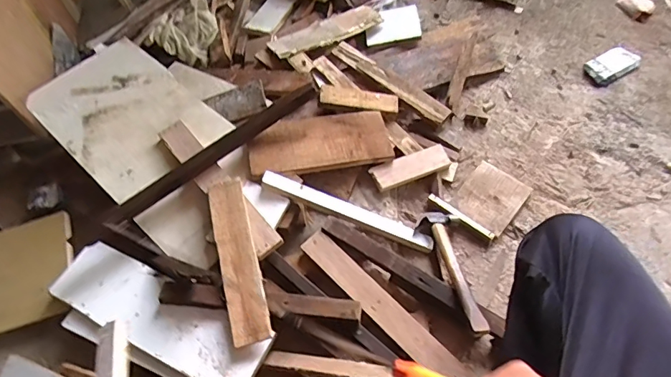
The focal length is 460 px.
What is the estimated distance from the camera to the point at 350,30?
1.093 metres

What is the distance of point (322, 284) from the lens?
81.4 cm

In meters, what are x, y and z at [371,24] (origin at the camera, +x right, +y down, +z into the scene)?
(0.088, -0.402, 1.122)

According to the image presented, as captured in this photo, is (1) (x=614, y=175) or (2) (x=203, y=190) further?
(1) (x=614, y=175)

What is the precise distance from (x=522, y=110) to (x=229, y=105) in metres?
0.649

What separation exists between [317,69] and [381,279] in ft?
1.632

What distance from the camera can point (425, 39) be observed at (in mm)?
1106

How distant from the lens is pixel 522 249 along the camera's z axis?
24.68 inches

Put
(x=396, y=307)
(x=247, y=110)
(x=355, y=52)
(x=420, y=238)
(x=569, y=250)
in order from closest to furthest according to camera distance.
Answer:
(x=569, y=250), (x=396, y=307), (x=420, y=238), (x=247, y=110), (x=355, y=52)

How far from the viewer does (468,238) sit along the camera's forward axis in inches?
34.59

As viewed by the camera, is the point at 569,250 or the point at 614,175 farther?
the point at 614,175

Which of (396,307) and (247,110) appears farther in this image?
(247,110)

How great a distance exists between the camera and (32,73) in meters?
1.055

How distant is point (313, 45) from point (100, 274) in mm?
651

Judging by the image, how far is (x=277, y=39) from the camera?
3.739ft

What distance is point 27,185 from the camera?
1.032 m

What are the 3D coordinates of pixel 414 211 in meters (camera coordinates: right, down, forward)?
(0.161, 0.046, 0.936)

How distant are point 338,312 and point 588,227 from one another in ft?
1.253

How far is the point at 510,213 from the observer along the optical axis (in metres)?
0.896

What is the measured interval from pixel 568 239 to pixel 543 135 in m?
0.486

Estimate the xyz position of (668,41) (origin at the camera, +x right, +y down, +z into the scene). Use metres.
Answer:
(0.796, -0.351, 1.099)

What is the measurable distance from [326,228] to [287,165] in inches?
5.77

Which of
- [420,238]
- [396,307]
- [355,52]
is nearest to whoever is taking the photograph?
[396,307]
